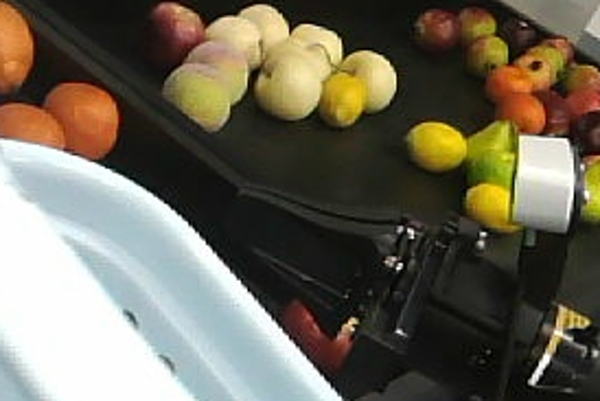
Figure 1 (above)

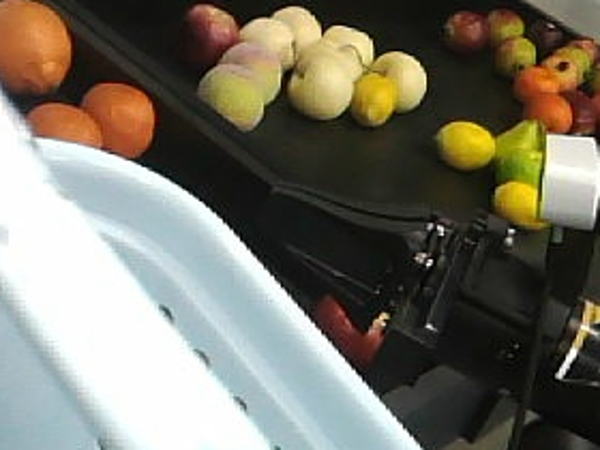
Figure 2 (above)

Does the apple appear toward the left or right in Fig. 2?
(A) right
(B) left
(B)

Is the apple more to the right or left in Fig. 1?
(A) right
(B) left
(B)

